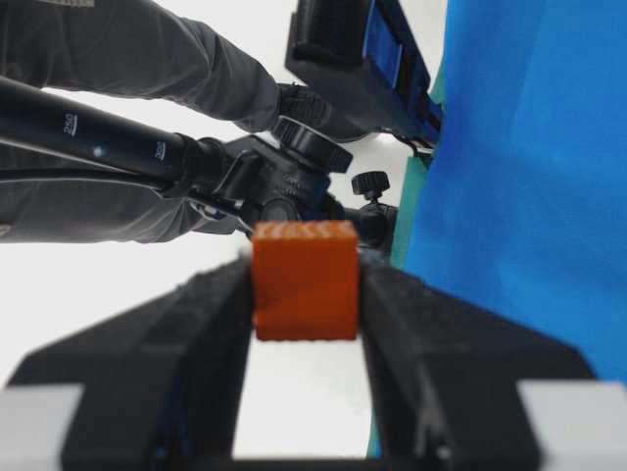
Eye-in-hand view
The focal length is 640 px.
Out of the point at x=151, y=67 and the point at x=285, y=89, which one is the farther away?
the point at x=285, y=89

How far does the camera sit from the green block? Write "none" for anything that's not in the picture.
none

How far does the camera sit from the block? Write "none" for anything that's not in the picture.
14.7 cm

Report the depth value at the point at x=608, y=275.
39.6 cm

